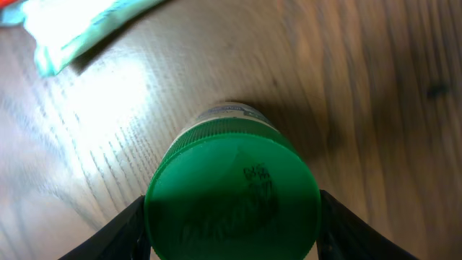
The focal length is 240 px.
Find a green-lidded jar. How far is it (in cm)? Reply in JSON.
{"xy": [233, 201], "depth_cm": 8.3}
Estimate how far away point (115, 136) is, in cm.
16.8
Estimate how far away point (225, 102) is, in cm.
15.9
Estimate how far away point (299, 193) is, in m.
0.08
